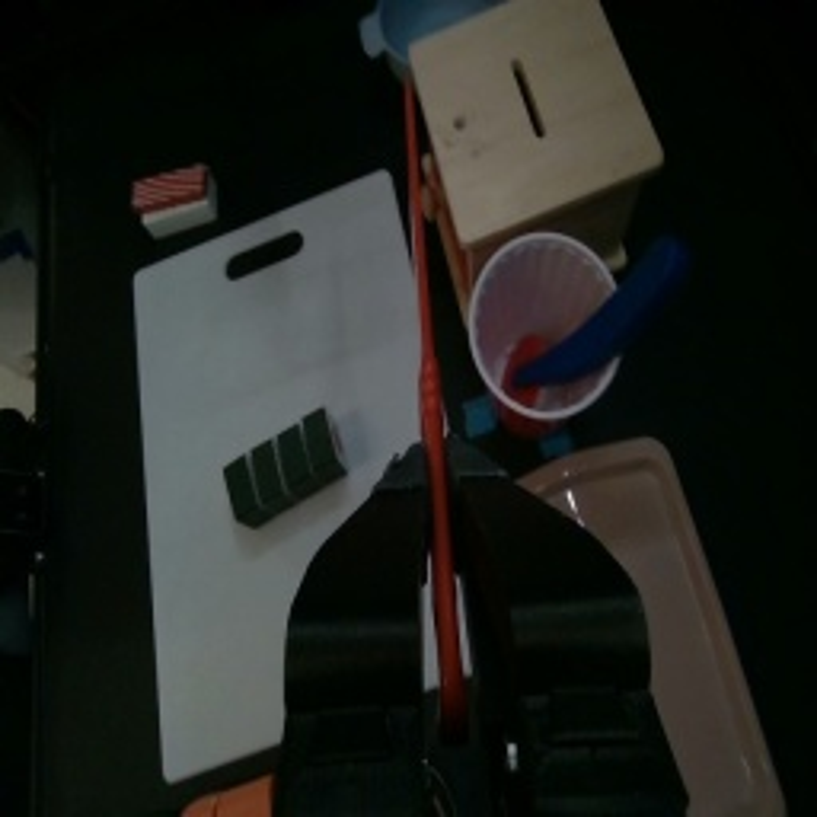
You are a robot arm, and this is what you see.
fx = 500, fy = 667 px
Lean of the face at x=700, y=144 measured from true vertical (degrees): 90°
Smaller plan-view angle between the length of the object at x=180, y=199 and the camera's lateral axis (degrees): 8°
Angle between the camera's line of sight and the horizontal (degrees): 69°
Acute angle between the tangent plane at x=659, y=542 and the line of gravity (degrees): 89°
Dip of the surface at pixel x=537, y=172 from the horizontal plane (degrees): 1°
